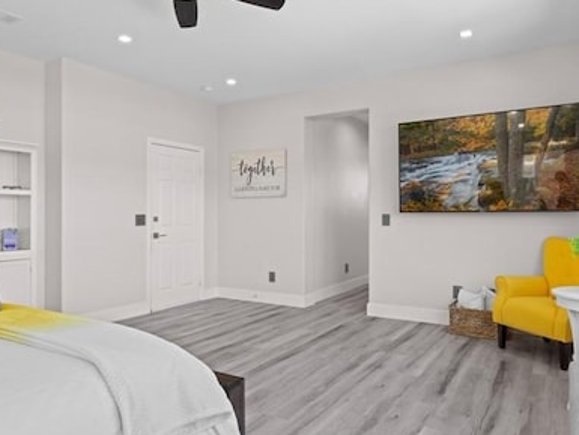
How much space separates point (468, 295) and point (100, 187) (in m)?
3.79

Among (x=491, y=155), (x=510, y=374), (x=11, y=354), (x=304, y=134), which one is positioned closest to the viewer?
(x=11, y=354)

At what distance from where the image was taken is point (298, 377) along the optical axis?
10.2 ft

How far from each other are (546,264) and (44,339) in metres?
3.77

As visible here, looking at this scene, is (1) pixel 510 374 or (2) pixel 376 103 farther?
(2) pixel 376 103

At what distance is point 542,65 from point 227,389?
3934 millimetres

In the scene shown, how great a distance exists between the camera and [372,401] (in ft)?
8.87

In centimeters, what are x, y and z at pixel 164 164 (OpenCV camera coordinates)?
(-149, -64, 546)

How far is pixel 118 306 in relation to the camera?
16.0ft

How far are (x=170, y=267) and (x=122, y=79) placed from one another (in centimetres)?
220

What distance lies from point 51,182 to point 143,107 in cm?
133

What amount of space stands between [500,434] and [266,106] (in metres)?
4.47

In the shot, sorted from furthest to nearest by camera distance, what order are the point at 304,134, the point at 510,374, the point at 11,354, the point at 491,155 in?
1. the point at 304,134
2. the point at 491,155
3. the point at 510,374
4. the point at 11,354

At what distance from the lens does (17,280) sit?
399cm

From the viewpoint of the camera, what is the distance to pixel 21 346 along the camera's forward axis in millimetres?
1554

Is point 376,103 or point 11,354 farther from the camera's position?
point 376,103

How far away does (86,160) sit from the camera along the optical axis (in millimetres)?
4578

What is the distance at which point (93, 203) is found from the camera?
15.3 ft

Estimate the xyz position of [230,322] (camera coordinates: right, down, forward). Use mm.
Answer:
(-593, 1070, 4661)

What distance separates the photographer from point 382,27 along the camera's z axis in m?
3.55

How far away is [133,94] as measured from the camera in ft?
16.5

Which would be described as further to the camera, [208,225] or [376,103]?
[208,225]

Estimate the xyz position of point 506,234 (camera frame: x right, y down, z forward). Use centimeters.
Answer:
(203, 15, 417)
